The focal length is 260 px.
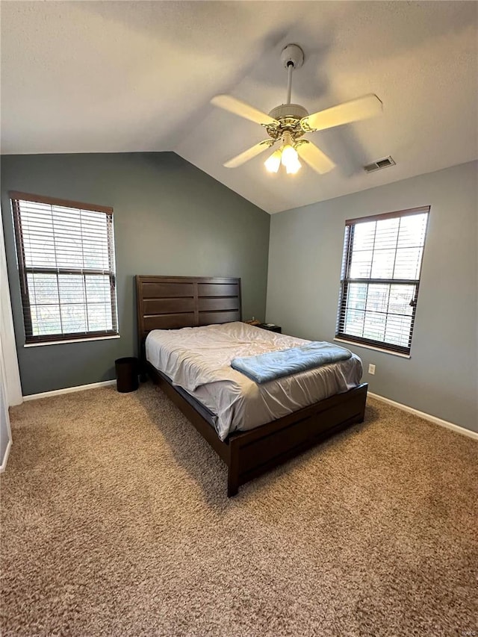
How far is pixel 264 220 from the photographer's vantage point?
4492 mm

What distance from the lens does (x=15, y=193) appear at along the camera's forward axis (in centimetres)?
260

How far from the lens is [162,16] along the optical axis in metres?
1.46

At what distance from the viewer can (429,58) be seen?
176 cm

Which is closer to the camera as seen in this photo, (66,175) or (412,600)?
(412,600)

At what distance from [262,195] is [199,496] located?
387 cm

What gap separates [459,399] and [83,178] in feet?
15.1

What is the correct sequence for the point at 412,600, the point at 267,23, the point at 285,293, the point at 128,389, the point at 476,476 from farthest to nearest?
the point at 285,293 > the point at 128,389 > the point at 476,476 > the point at 267,23 > the point at 412,600

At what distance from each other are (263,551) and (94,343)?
9.22 ft

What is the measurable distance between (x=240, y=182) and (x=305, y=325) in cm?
235

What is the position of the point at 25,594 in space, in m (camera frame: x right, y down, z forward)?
(-0.97, 1.25, 1.18)

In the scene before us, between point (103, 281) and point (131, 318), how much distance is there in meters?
0.57

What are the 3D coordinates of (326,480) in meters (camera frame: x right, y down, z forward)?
(0.64, 1.18, 1.90)

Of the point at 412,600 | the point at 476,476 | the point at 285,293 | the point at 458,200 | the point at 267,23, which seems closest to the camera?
the point at 412,600

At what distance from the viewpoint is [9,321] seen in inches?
104

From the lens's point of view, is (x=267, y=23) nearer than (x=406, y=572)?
No

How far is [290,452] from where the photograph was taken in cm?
205

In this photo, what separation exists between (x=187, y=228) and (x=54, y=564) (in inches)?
138

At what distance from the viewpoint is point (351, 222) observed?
334cm

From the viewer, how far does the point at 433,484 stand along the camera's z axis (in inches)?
75.0

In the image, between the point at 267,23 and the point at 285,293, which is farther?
the point at 285,293

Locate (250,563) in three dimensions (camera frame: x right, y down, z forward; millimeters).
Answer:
(60, 1264, 1347)

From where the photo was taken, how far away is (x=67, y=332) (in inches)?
121
